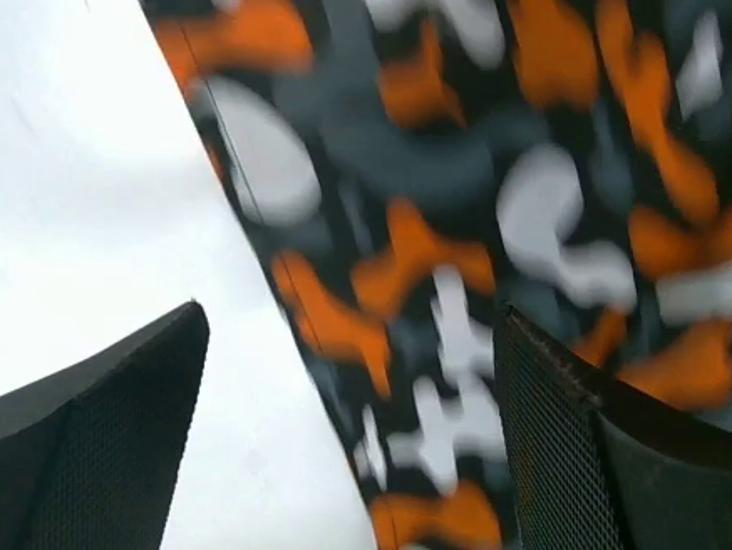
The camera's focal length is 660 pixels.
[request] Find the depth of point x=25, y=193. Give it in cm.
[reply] 23.6
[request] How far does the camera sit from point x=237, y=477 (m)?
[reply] 0.288
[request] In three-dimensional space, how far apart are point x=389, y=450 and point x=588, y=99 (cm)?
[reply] 15.6
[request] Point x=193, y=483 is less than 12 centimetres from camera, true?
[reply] No.
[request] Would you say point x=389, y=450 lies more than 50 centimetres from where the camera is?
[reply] No.
